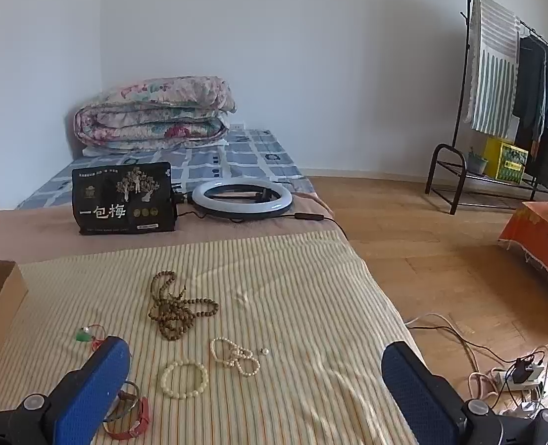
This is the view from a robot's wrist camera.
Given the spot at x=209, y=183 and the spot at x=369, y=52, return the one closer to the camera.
The spot at x=209, y=183
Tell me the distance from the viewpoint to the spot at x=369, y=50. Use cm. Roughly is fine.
167 cm
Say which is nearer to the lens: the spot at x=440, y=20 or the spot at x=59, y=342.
The spot at x=59, y=342
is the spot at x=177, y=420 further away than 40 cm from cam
Nope
